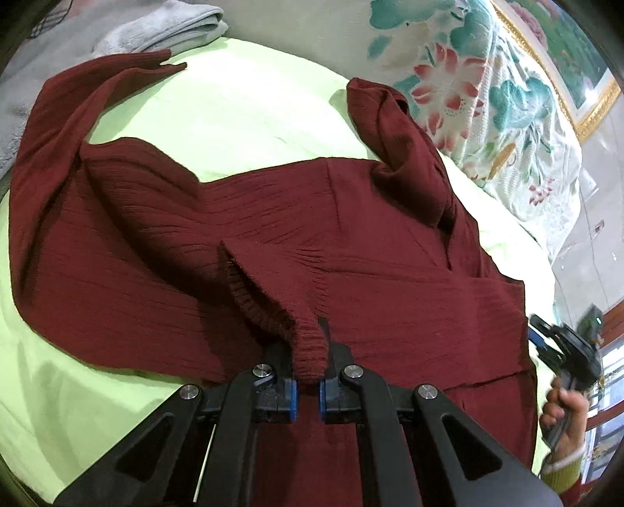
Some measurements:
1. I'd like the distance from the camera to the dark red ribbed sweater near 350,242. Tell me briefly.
Estimated at 188 millimeters.
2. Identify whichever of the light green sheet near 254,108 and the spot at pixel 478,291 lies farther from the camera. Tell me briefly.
The spot at pixel 478,291 is more distant.
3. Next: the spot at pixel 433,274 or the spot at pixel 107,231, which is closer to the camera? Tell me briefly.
Going with the spot at pixel 107,231.
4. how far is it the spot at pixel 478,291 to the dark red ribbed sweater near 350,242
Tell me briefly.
It comes to 210 millimeters.
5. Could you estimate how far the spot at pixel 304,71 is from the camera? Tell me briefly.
282 millimeters from the camera.
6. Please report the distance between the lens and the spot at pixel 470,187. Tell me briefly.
The spot at pixel 470,187 sits about 417 millimeters away.
